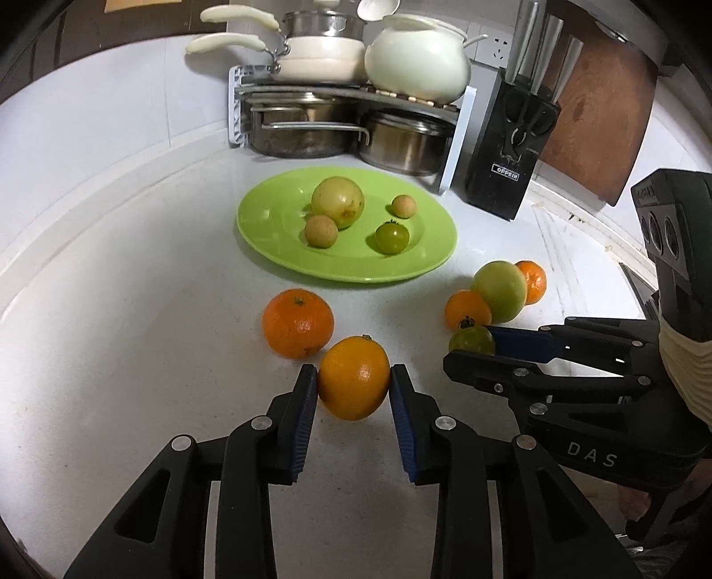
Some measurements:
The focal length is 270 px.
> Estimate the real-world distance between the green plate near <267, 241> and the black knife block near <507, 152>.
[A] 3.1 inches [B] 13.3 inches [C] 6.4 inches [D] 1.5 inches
B
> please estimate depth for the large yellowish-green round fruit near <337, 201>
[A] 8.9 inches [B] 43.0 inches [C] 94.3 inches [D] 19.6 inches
A
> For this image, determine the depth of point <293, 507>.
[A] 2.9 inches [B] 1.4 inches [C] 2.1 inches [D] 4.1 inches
D
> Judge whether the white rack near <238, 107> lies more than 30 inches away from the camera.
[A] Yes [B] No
B
